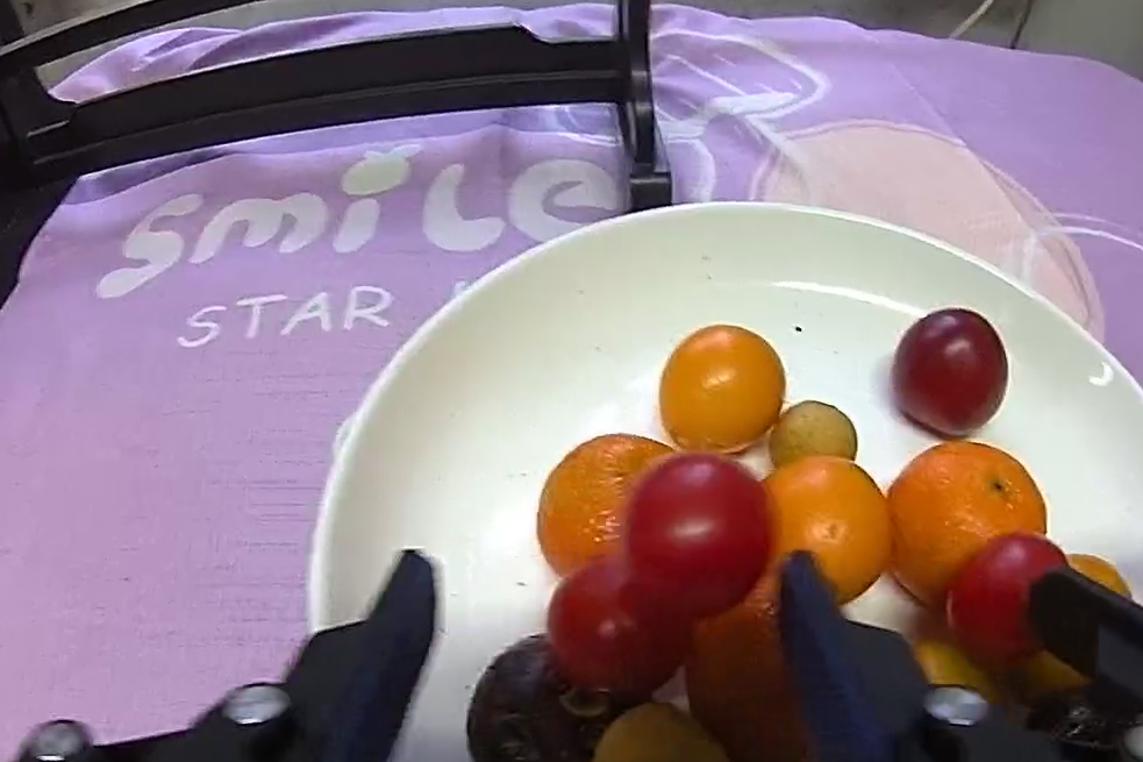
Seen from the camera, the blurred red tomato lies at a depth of 0.108 m.
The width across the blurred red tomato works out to 0.025 m.
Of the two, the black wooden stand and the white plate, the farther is the black wooden stand.
